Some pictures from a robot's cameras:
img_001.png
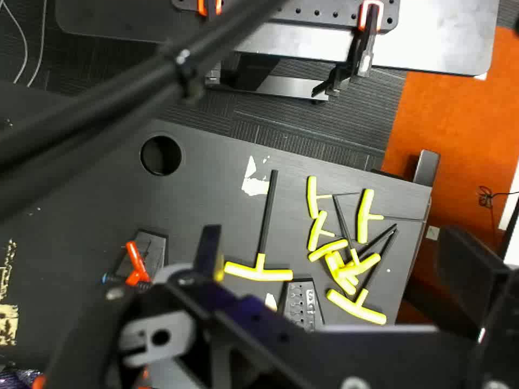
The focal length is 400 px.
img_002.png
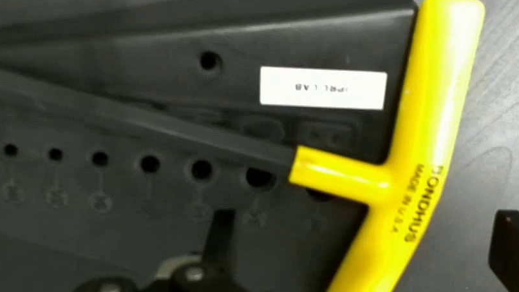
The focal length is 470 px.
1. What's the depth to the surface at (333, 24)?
Approx. 15.0 centimeters
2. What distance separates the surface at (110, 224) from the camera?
Approx. 17.4 centimeters
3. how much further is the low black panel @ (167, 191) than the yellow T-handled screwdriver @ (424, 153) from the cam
Approx. 2.4 centimeters
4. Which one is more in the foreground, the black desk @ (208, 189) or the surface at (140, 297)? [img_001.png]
The surface at (140, 297)
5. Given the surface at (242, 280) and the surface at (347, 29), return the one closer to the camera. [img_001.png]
The surface at (347, 29)
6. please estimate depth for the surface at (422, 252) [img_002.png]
Approx. 23.9 centimeters
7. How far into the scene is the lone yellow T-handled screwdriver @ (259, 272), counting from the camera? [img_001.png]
Approx. 75.0 centimeters
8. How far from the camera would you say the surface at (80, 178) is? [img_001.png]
Approx. 69.0 centimeters
